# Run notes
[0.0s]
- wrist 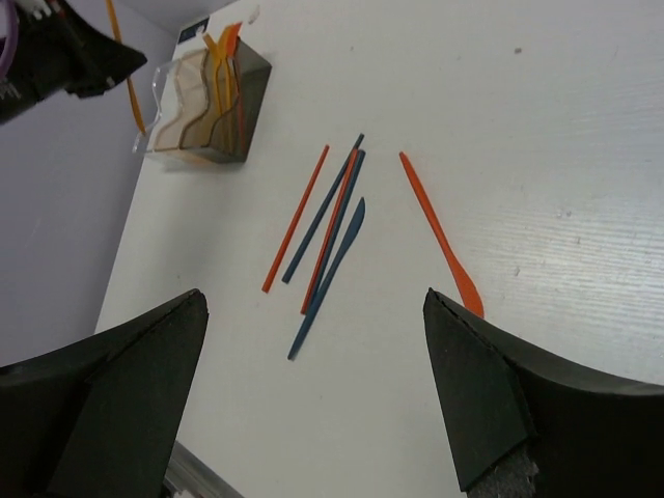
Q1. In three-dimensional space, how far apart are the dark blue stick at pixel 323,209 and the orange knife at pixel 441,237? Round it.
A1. 0.15 m

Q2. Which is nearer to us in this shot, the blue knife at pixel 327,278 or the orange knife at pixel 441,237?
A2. The orange knife

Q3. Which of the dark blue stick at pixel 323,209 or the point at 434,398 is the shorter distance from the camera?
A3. The point at 434,398

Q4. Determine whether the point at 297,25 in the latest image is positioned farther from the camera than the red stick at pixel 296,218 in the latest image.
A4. Yes

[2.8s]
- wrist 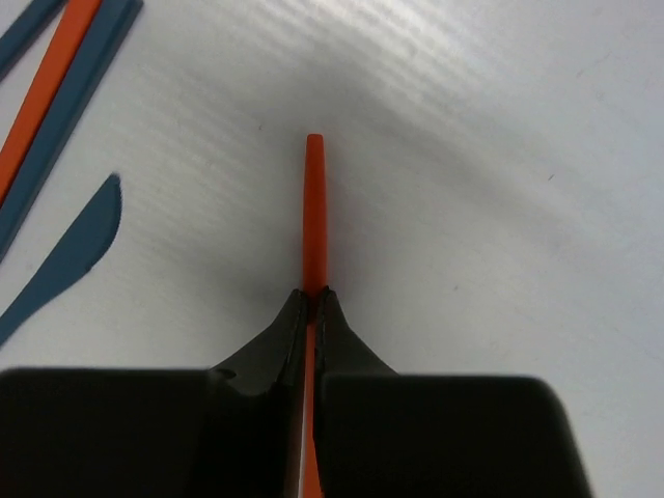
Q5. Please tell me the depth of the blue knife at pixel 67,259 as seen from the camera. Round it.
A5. 0.14 m

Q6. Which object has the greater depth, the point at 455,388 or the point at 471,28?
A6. The point at 471,28

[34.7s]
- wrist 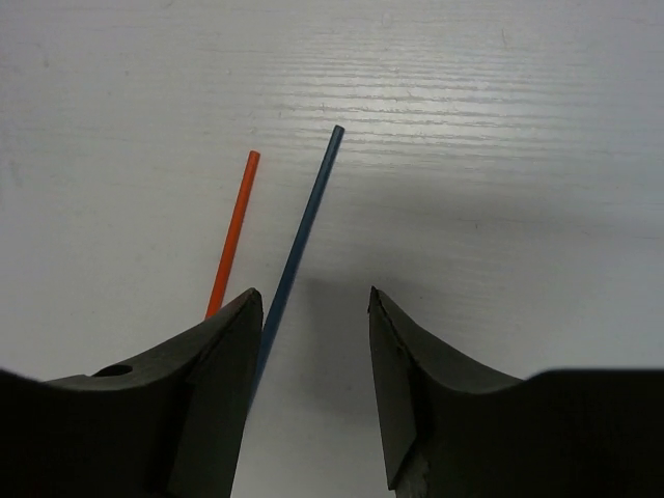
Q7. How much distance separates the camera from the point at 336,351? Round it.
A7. 0.20 m

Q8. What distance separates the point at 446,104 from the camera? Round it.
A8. 0.17 m

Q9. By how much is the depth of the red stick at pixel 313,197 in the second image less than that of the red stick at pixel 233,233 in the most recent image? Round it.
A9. 0.06 m

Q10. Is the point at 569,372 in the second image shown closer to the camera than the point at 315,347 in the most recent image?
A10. Yes

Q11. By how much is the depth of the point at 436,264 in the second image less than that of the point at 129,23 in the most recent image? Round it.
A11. 0.04 m

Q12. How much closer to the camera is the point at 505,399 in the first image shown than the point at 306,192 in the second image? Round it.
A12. 0.05 m

